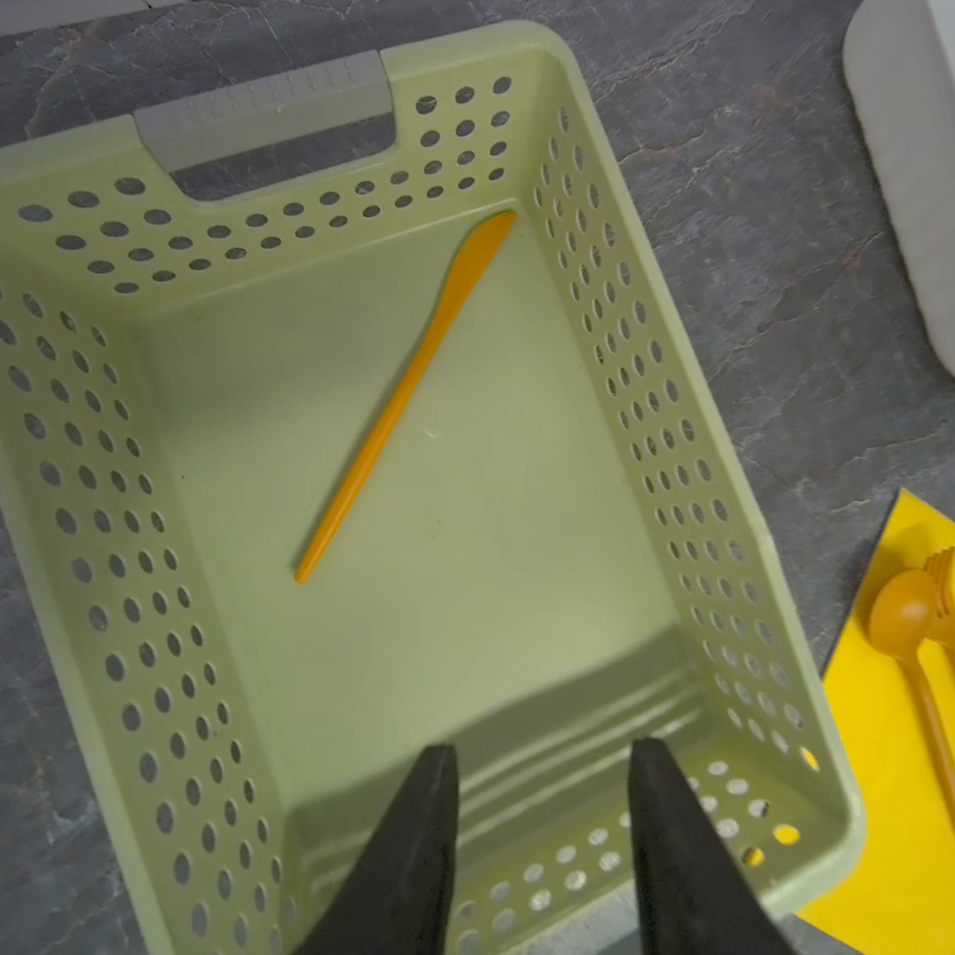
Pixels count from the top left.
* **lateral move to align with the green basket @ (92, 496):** 15 centimetres left
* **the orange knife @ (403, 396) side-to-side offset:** 6 centimetres left
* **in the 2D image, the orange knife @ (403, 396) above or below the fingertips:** above
